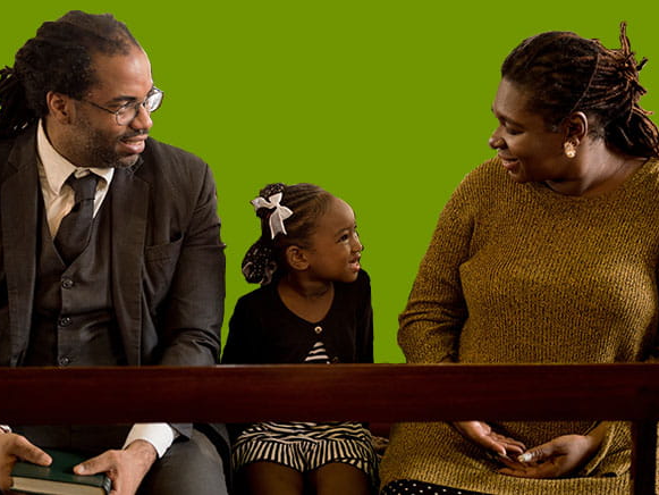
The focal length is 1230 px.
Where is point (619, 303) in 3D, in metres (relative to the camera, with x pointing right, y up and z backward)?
(0.73, -0.14, -3.10)

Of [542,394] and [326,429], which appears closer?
[542,394]

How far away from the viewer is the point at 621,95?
3151 mm

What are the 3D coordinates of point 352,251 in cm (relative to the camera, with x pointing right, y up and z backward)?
(6, -1, -350)

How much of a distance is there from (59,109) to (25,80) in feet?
0.45

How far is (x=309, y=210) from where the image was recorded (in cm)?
350

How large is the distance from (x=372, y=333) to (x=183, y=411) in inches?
47.0

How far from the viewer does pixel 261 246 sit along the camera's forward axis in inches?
140

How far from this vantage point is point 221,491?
308 centimetres

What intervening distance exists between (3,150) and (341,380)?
4.30ft

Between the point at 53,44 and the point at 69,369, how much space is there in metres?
1.04

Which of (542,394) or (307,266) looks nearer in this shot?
(542,394)

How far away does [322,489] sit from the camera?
10.6 ft

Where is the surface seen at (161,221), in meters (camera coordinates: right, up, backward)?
(-0.45, 0.07, -3.26)

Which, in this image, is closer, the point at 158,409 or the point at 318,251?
the point at 158,409

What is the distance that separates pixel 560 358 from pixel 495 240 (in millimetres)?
354

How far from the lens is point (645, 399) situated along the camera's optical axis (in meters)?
2.55

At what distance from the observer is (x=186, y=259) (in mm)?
3284

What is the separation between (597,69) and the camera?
3.09 metres

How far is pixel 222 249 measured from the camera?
3.36m

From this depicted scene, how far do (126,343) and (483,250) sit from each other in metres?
0.98
